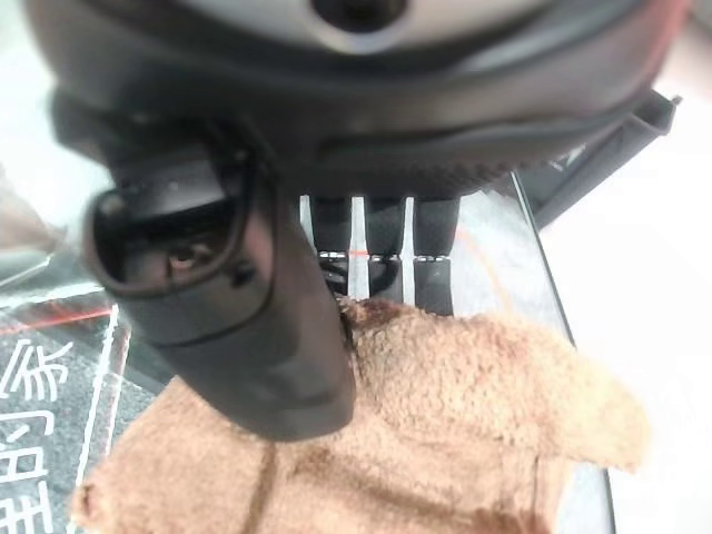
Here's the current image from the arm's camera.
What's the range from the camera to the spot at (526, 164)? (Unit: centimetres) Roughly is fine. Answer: 6 centimetres
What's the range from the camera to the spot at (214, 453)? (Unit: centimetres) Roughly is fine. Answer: 10 centimetres
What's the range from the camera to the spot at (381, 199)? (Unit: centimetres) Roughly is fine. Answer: 11 centimetres
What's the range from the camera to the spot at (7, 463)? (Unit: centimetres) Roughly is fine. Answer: 13 centimetres
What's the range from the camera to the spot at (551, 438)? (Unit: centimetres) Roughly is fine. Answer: 9 centimetres
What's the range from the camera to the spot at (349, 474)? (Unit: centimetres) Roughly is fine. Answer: 9 centimetres
